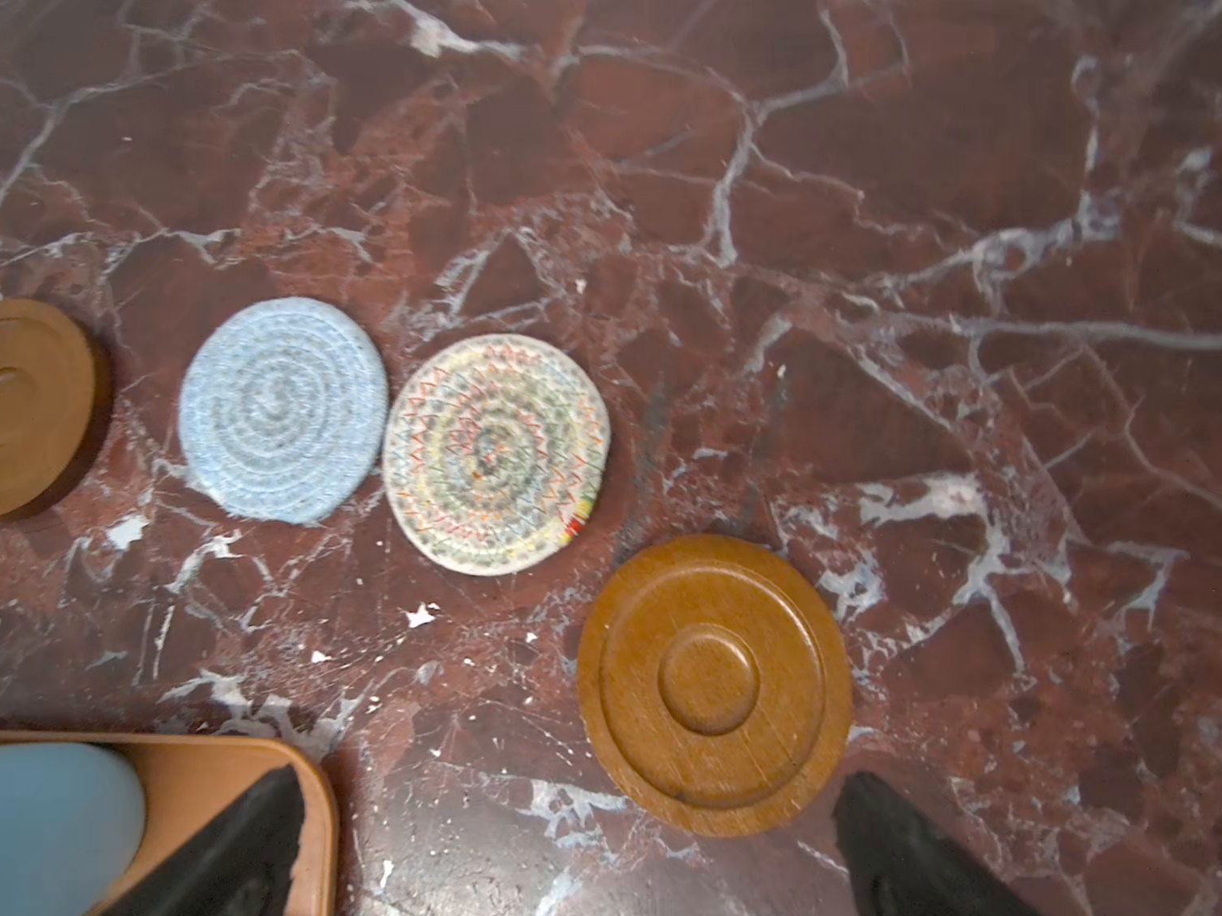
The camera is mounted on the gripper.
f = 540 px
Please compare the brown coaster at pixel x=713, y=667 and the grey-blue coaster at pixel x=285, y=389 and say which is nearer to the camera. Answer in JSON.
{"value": "brown coaster"}

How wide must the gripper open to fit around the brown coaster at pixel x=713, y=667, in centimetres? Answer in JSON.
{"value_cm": 10.7}

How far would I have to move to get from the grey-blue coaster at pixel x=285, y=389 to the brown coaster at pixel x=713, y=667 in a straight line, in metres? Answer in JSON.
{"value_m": 0.233}

